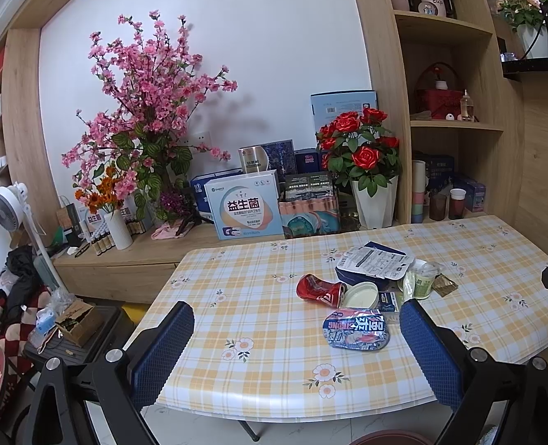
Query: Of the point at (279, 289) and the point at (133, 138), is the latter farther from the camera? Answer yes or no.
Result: yes
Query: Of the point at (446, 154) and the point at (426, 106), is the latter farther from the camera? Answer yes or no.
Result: no
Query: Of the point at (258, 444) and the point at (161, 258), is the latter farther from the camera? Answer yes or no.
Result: yes
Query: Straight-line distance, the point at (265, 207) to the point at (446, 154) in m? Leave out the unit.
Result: 0.877
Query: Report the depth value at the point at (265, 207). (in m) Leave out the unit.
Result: 0.935
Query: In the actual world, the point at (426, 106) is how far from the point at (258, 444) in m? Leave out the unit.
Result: 1.406
